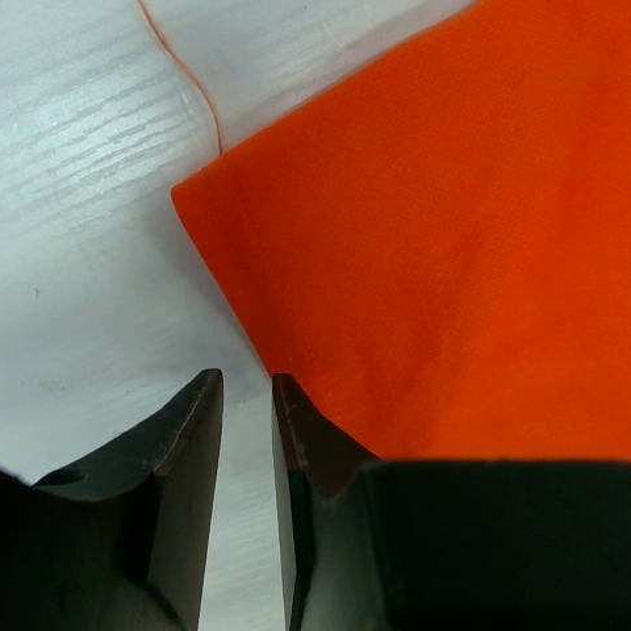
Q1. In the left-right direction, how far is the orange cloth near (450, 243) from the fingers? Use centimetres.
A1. 5.7 cm to the right

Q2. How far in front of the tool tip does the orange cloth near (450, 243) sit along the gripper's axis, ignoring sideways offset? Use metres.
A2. 0.029 m

